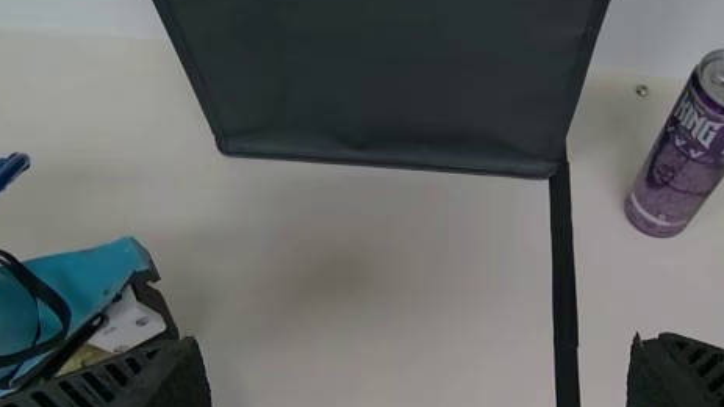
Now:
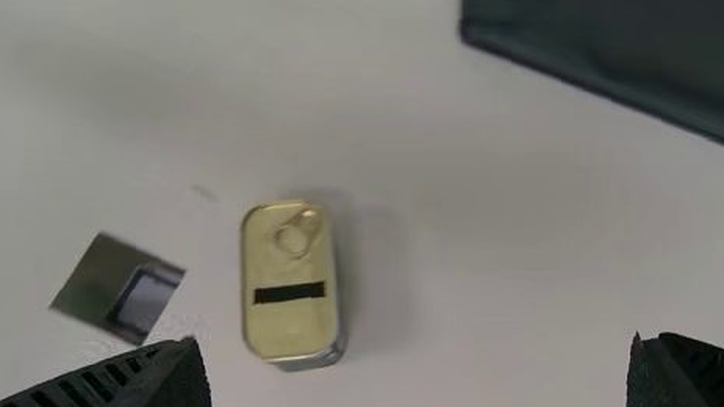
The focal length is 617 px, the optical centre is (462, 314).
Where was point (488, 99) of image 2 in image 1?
[262, 194]
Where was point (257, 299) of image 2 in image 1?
out of view
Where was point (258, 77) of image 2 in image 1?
[46, 235]
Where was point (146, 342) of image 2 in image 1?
out of view
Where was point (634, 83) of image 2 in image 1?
[378, 147]
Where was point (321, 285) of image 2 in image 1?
hidden
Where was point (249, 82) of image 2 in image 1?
[38, 242]
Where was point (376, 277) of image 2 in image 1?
hidden
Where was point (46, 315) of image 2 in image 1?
out of view
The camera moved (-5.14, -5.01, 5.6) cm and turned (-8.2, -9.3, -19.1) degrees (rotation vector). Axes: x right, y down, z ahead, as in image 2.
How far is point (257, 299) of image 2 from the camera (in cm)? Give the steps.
Match in image 1: out of view, so can't triangulate
Depth: about 35.7 cm
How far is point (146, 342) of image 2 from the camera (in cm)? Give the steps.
Match in image 1: out of view, so can't triangulate
Depth: about 40.0 cm
